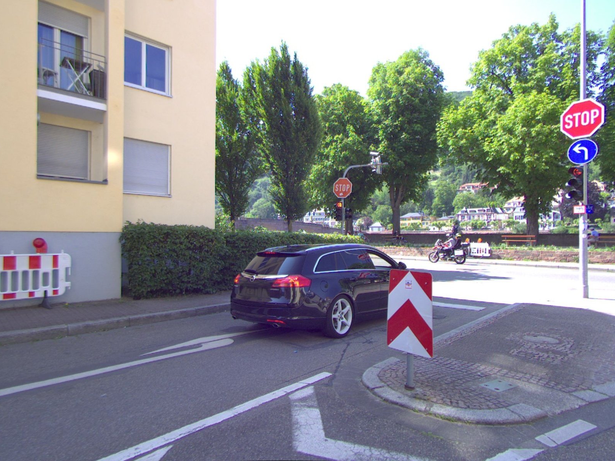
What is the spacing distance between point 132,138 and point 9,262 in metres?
4.52

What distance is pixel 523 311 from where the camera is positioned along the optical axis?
24.8 ft

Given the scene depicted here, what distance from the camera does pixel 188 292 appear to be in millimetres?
9147

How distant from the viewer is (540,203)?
2988cm

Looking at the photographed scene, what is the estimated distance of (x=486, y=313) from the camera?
295 inches

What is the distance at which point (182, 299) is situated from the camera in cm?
854

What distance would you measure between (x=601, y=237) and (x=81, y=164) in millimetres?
27796

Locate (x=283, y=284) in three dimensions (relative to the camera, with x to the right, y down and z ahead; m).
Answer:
(-0.36, 0.76, 5.50)

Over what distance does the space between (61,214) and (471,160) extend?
2859cm

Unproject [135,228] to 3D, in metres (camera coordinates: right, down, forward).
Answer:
(-3.82, -0.05, 8.19)

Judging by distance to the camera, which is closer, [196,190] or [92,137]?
[92,137]

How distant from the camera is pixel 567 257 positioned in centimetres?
2321

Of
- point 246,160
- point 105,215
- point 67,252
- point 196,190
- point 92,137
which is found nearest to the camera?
point 67,252

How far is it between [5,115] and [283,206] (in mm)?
12518

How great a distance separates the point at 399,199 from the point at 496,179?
893 cm

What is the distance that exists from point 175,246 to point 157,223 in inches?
33.6

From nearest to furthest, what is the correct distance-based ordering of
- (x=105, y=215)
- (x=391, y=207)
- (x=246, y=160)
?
(x=105, y=215)
(x=246, y=160)
(x=391, y=207)

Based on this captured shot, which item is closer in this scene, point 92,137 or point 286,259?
point 286,259

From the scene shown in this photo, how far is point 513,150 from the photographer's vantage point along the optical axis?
80.6 ft

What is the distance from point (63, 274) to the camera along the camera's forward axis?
7.77 metres

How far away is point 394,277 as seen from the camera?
3748 mm

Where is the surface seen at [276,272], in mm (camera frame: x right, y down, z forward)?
(-459, 599, 5559)

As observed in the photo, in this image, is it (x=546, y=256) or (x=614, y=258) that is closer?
(x=614, y=258)
